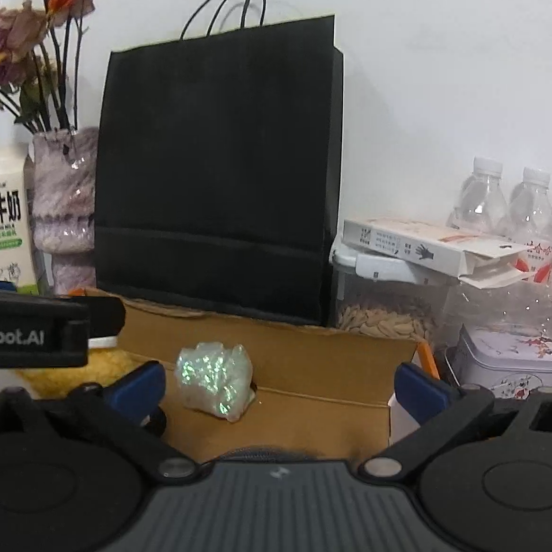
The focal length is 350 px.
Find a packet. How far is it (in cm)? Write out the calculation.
Location: (217, 378)
Edges: (174, 382), (253, 382)
Apparent span = 253 − 174 = 79 px
Physical span ≈ 6.0 cm
Distance = focal length × physical span / apparent span = 350 × 6.0 / 79 = 26.6 cm
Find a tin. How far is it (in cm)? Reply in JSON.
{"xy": [512, 361], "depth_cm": 24.9}
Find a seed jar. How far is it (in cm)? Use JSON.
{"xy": [385, 314], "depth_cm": 30.1}
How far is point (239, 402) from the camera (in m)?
0.255
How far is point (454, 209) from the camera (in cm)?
35.3
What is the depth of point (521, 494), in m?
0.040
